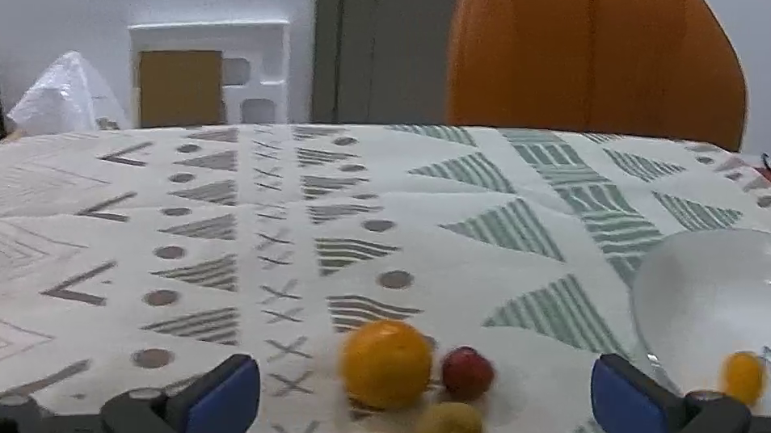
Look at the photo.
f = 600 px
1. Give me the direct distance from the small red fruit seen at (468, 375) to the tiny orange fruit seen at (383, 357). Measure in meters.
0.040 meters
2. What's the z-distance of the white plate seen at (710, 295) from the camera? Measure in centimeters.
32.6 centimeters
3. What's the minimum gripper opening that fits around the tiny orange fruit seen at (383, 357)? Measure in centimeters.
3.9 centimeters
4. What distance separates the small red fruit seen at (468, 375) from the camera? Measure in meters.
0.257 meters
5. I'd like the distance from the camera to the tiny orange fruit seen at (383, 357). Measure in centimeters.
24.5 centimeters
